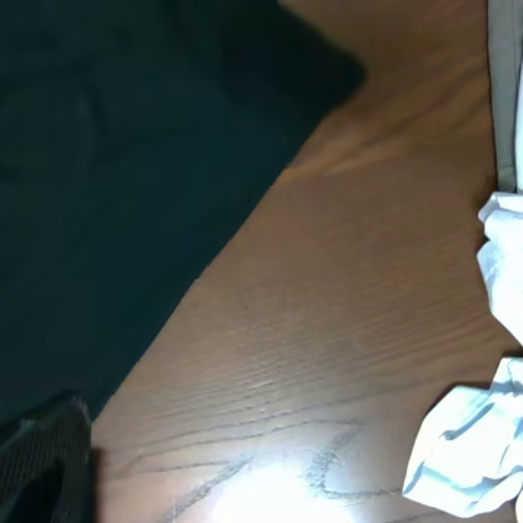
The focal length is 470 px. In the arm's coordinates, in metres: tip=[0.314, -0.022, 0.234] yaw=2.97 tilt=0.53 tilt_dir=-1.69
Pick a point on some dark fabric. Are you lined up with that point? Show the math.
Dark fabric: at (86, 128)
Where the gripper would land: (332, 341)
Gap right in the image ≈ -0.186 m
Gap up in the image ≈ 0.159 m
Image right, in the arm's axes = (cos(yaw), sin(yaw)) = (cos(2.97), sin(2.97)) = (-0.985, 0.171)
Image up, in the arm's axes = (-sin(yaw), cos(yaw)) = (-0.171, -0.985)
Move = gap right · image right + gap up · image up = -0.186 · (-0.985, 0.171) + 0.159 · (-0.171, -0.985) = (0.156, -0.188) m
Target = tip + move = (0.314, -0.022) + (0.156, -0.188) = (0.470, -0.210) m
Distance to move = √(0.156² + (-0.188)²) = 0.244 m
Lined up (within 0.02 m)? 0.244 ≥ 0.02, so no
